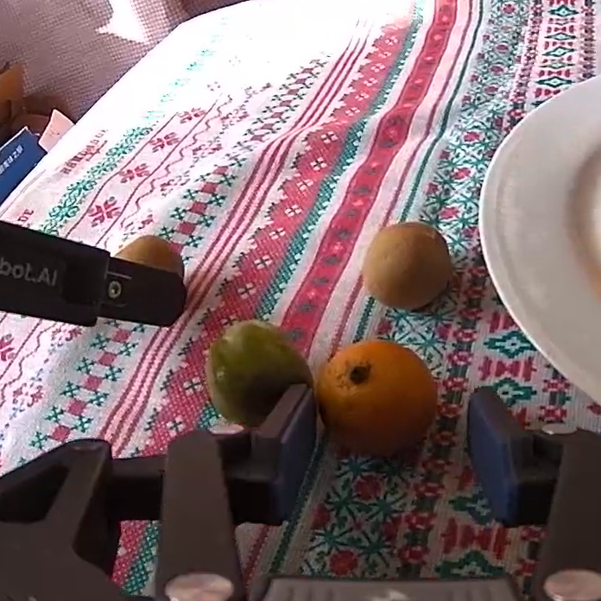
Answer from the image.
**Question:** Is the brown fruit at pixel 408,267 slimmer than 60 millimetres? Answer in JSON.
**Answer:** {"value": true}

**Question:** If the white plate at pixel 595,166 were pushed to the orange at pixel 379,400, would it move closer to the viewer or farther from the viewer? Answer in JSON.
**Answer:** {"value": "closer"}

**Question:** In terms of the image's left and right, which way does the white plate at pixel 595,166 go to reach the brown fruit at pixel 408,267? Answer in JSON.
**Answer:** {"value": "left"}

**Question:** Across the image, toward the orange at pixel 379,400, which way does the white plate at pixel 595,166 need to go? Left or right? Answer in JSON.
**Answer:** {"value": "left"}

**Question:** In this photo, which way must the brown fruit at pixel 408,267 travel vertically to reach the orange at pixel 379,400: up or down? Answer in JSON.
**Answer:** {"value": "down"}

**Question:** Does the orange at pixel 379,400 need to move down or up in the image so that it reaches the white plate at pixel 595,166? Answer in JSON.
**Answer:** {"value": "up"}

